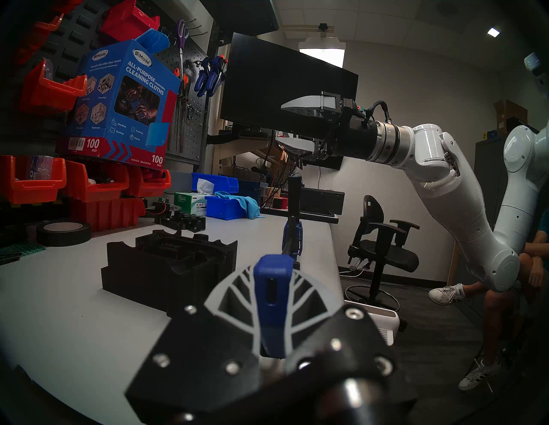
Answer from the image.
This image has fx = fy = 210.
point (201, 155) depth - 0.99 m.
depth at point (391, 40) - 2.19 m.
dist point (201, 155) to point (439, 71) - 3.15 m.
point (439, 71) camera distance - 2.16 m.
